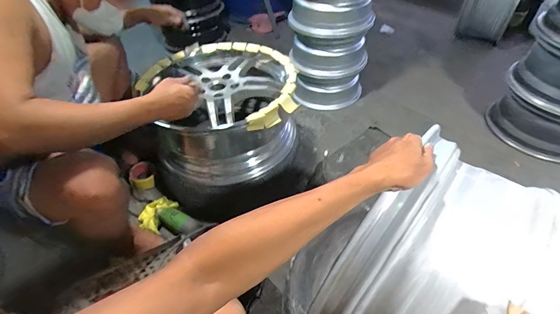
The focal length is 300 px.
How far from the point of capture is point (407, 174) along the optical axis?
0.377m

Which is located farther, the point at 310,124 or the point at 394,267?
the point at 310,124

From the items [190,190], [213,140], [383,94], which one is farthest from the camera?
[383,94]

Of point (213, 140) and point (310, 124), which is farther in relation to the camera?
point (310, 124)

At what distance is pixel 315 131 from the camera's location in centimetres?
130.1

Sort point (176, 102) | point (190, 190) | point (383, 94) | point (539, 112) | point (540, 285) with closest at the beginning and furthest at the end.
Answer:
point (540, 285), point (176, 102), point (190, 190), point (539, 112), point (383, 94)

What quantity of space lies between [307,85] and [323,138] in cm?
32.8

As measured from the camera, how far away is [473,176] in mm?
465

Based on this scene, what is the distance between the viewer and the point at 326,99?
146.7 centimetres

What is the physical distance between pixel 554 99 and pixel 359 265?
1.226 meters

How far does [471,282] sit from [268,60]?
3.130 feet

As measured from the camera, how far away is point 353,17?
1212 millimetres

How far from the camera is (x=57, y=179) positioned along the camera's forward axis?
0.651m

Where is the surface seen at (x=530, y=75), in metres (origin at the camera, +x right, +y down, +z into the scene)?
(0.965, -0.313, 1.162)

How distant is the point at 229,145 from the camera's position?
0.885 m

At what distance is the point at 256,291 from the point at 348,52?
3.367ft

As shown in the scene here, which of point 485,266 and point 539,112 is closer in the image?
point 485,266

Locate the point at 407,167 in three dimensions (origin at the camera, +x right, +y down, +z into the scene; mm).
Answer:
(159, 13, 377)

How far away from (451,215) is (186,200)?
2.679 ft

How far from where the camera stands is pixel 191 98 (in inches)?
26.63

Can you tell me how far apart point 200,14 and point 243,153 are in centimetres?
134.6

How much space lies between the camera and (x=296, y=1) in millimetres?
1214

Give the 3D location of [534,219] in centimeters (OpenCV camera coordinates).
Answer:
(33.8, 8.3, 40.0)
